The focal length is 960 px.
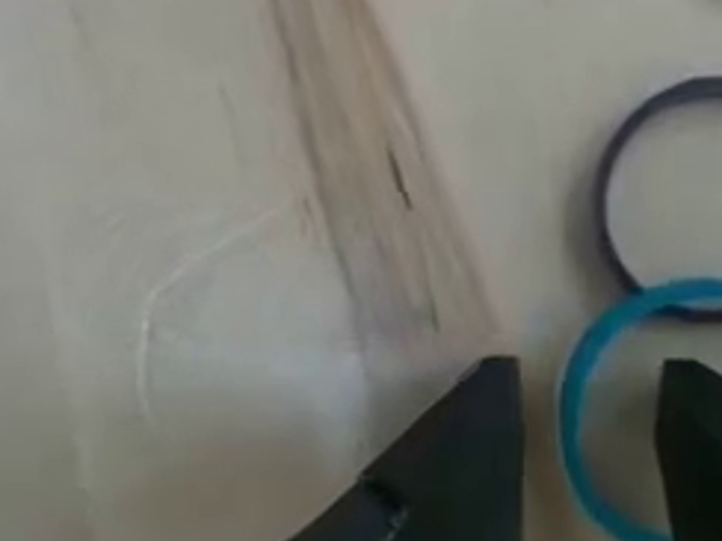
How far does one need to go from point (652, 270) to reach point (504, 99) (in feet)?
0.082

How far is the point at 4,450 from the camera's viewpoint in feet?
0.374

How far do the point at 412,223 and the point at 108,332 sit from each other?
0.117 feet

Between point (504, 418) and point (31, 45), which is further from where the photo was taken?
point (31, 45)

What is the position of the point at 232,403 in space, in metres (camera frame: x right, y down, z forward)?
(-0.013, 0.014, 0.110)

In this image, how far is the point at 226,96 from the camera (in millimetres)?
112

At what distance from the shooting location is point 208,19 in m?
0.112

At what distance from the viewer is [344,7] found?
0.110 metres

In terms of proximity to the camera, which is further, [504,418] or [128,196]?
[128,196]

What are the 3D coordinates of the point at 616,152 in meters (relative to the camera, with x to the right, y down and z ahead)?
(0.028, -0.013, 0.104)

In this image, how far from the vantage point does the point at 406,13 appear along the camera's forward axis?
0.109 m

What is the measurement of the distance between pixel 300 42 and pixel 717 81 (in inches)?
1.84

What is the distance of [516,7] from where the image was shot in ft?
0.349

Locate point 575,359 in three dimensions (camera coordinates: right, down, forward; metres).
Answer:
(0.023, 0.010, 0.103)

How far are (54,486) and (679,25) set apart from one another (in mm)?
86

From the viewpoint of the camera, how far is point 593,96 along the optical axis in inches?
4.12

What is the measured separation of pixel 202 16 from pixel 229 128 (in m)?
0.013

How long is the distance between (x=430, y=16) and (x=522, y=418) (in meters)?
0.046

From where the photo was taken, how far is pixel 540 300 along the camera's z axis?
0.343 ft

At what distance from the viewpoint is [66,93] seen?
11.5 cm
